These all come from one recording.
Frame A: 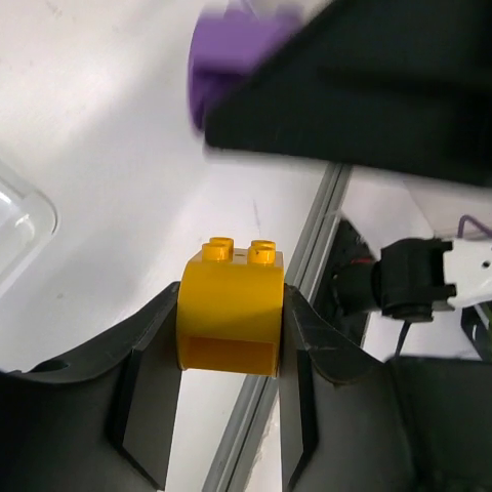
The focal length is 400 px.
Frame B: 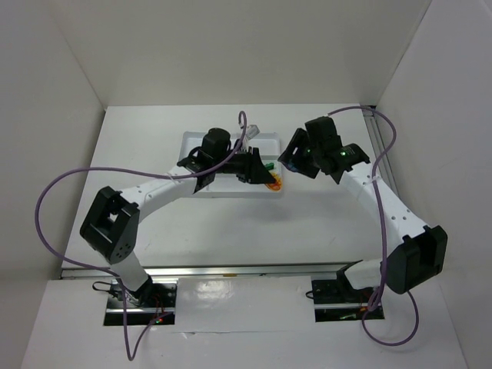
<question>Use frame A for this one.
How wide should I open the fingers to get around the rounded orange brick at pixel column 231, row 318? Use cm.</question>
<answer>about 3.2 cm</answer>
